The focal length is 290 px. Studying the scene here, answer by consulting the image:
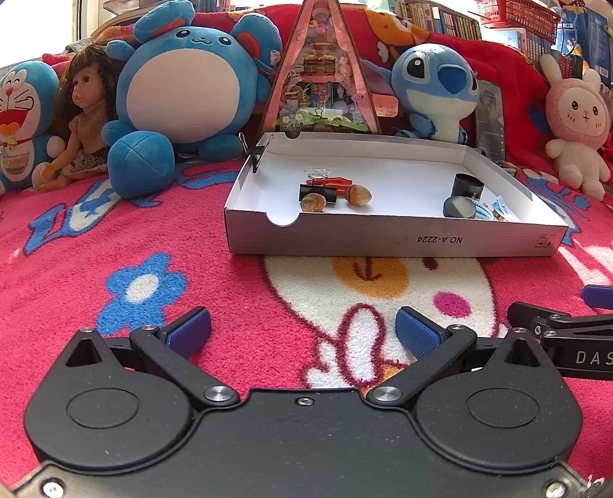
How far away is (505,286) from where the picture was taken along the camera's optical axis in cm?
17.3

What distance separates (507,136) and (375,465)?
23.53 inches

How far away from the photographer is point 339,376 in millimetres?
123

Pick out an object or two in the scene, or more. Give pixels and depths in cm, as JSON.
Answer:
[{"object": "black round tin", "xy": [467, 185], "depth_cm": 25.3}, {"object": "doll", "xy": [86, 110], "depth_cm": 30.5}, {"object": "triangular display", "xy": [321, 72], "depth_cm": 34.1}, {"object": "shallow white cardboard box", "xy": [382, 239], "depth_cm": 18.6}, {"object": "black binder clip", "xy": [318, 190], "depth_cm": 24.7}]

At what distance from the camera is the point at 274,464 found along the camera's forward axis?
3.9cm

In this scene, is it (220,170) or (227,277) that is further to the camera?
(220,170)

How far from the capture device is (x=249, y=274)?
7.16 inches

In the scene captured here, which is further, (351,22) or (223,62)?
(351,22)

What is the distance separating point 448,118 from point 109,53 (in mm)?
491

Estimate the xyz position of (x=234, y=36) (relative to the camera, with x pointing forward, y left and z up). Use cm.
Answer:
(32.5, 10.1, 29.4)

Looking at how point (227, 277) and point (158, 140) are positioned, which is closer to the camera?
point (227, 277)

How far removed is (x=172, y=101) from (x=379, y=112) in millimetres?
286

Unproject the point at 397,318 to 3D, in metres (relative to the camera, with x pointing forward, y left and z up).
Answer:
(0.138, -0.048, -0.040)

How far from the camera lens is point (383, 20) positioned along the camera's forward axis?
1.200 ft

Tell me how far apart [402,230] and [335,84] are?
266 mm

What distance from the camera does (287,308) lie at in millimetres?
159

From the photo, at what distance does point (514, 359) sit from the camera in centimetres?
7.3

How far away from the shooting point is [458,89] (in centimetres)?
31.9
